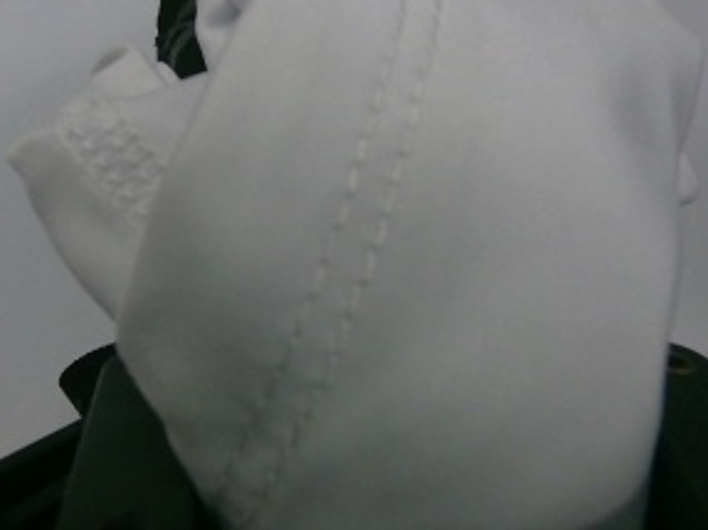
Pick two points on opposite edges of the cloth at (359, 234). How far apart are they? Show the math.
Actual size ≈ 8.3 cm
Endpoints: (53, 234), (674, 234)
Size in pixels = 674 − 53 = 621 px
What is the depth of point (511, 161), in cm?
6.1
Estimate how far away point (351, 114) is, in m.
0.06
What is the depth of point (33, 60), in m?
0.21
